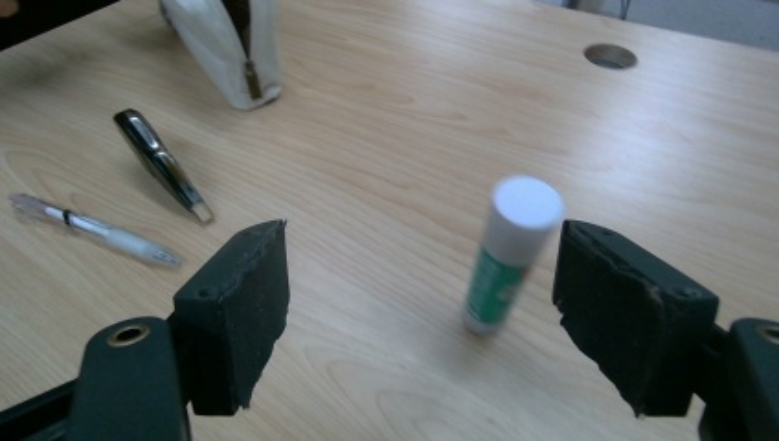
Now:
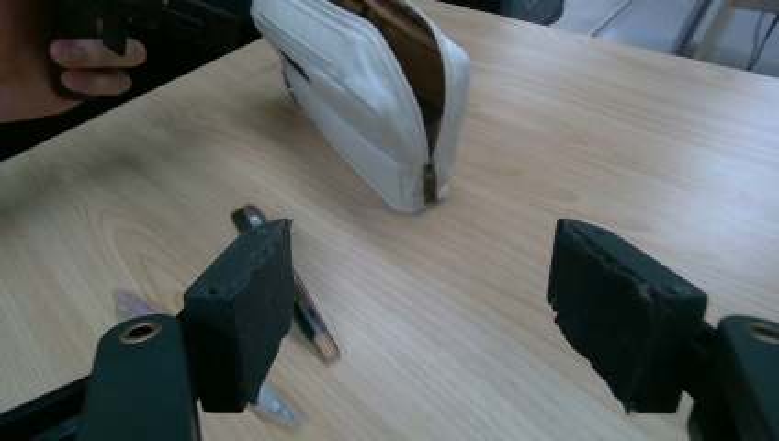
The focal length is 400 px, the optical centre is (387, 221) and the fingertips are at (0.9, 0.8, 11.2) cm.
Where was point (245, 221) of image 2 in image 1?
[126, 120]
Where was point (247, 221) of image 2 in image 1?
[128, 120]
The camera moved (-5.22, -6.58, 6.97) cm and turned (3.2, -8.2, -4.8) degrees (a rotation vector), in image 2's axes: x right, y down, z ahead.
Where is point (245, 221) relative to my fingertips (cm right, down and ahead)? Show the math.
In image 1: (126, 120)
Lens distortion: small
With the camera's turn undone = (126, 120) rotated by (-3.2, 8.2, 4.8) degrees = (211, 133)
Shift in y = 133 − 221 = -88 px
Pixels from centre = 133 − 221 = -88 px
Depth = (focal length × move down − pixels from centre × move ahead) ÷ shift = (400 × (-6.58) − (-88) × 6.97) ÷ (-88) = (-2632 − (-613.36)) ÷ (-88) = -2018.64 ÷ (-88) = 22.9 cm
Right of the camera = (x − centre x) × depth ÷ focal length = (245 − 387) × 22.9 ÷ 400 = -8.1 cm
Down from the camera = (y − centre y) × depth ÷ focal length = (221 − 221) × 22.9 ÷ 400 = 0.0 cm
Offset = (right, down, depth) − fingertips = (-8.1, 0.0, 22.9) − (0.9, 0.8, 11.2) = (-9.0, -0.8, 11.7) cm
Would the fingertips close on that exact spot? no
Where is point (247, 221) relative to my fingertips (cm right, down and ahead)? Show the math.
In image 1: (128, 120)
Lens distortion: small
With the camera's turn undone = (128, 120) rotated by (-3.2, 8.2, 4.8) degrees = (213, 133)
Shift in y = 133 − 221 = -88 px
Pixels from centre = 133 − 221 = -88 px
Depth = (focal length × move down − pixels from centre × move ahead) ÷ shift = (400 × (-6.58) − (-88) × 6.97) ÷ (-88) = (-2632 − (-613.36)) ÷ (-88) = -2018.64 ÷ (-88) = 22.9 cm
Right of the camera = (x − centre x) × depth ÷ focal length = (247 − 387) × 22.9 ÷ 400 = -8.0 cm
Down from the camera = (y − centre y) × depth ÷ focal length = (221 − 221) × 22.9 ÷ 400 = 0.0 cm
Offset = (right, down, depth) − fingertips = (-8.0, 0.0, 22.9) − (0.9, 0.8, 11.2) = (-8.9, -0.8, 11.7) cm
Would the fingertips close on that exact spot? no
